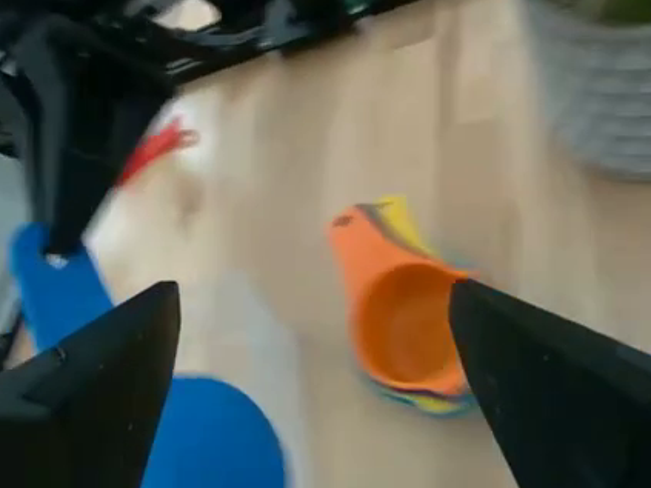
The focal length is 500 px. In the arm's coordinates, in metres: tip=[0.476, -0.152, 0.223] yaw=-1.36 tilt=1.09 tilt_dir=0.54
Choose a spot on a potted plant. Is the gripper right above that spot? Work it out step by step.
Potted plant: at (645, 17)
Where the gripper would land: (506, 476)
Gap right in the image ≈ 0.122 m
Gap up in the image ≈ 0.156 m
Image right, in the arm's axes = (cos(yaw), sin(yaw)) = (cos(-1.36), sin(-1.36)) = (0.209, -0.978)
Image up, in the arm's axes = (-sin(yaw), cos(yaw)) = (0.978, 0.209)
Move = gap right × image right + gap up × image up = 0.122 × (0.209, -0.978) + 0.156 × (0.978, 0.209) = (0.178, -0.087) m
Target = tip + move = (0.476, -0.152) + (0.178, -0.087) = (0.654, -0.239) m
Length of the move = √(0.178² + (-0.087)²) = 0.198 m
Lined up (within 0.02 m)? 0.198 ≥ 0.02, so no
